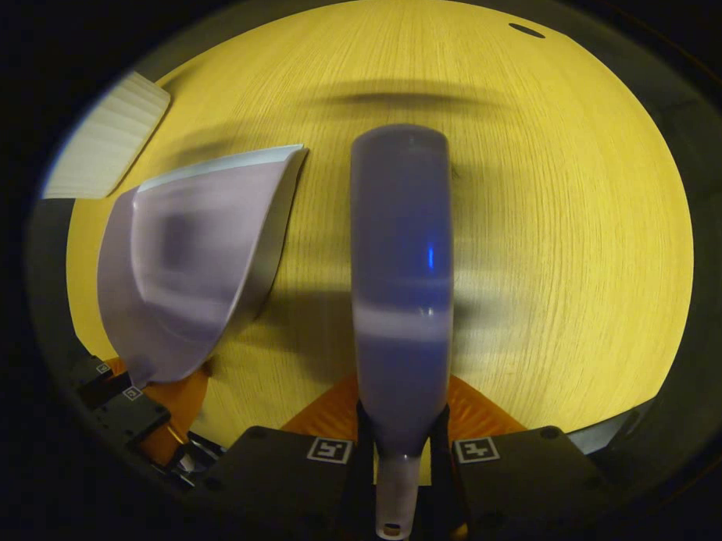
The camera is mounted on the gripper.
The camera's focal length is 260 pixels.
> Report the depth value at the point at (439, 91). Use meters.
0.154 m
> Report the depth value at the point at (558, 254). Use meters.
0.150 m
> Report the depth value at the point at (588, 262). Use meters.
0.144 m
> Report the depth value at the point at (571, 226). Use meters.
0.145 m
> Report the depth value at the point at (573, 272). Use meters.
0.148 m
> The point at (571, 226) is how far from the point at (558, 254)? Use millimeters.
32 mm
